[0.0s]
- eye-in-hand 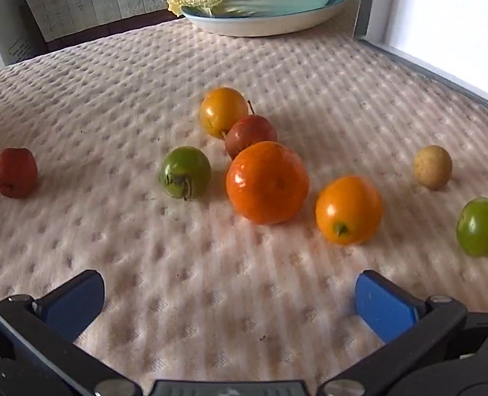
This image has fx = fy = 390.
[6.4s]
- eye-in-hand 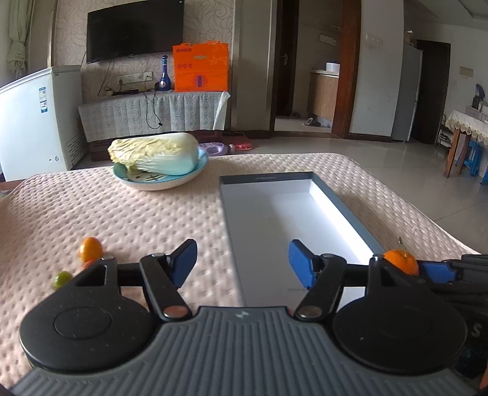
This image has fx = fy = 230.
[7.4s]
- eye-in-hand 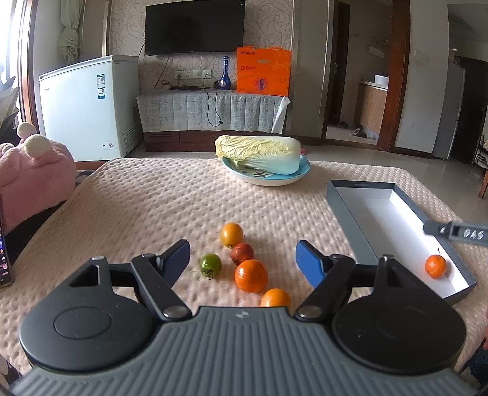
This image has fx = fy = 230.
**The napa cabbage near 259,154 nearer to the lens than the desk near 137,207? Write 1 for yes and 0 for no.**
0

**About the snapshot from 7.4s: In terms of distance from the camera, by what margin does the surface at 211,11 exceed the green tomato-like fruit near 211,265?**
Roughly 1271 mm

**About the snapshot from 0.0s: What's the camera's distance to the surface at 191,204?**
Roughly 211 mm

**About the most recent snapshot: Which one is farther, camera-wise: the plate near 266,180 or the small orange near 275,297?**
The plate

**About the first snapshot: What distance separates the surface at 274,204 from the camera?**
Roughly 180 mm

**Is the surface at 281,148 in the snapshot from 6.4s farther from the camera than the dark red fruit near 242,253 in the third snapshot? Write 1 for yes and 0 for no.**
1

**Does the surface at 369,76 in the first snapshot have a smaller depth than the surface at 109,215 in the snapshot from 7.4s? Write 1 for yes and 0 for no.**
1

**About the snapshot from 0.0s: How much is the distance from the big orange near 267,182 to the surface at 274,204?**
Roughly 11 mm

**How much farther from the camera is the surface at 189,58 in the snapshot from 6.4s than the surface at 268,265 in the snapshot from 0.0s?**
1230 mm

